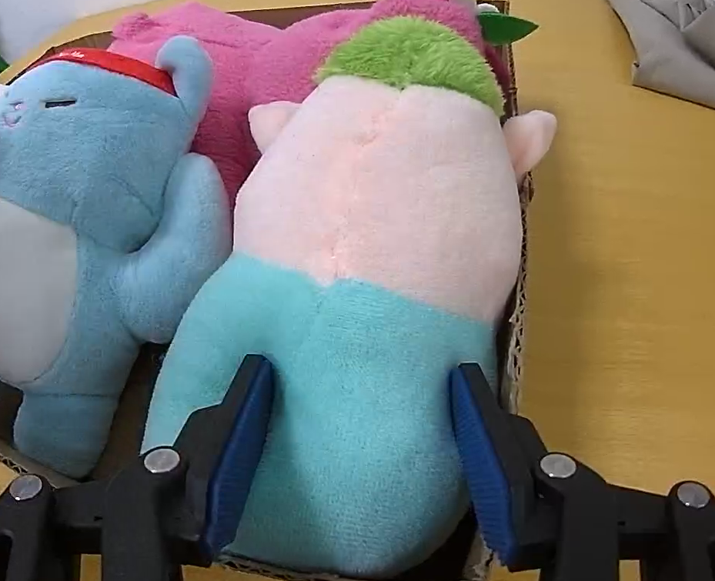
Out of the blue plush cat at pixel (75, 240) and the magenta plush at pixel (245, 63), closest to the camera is the blue plush cat.
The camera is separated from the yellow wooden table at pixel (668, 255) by 24 centimeters.
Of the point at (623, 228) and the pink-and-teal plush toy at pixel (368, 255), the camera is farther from the point at (623, 228).
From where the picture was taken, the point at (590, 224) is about 26 centimeters away.
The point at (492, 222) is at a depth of 13 centimeters.
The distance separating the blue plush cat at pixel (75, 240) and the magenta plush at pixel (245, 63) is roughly 12 centimeters.
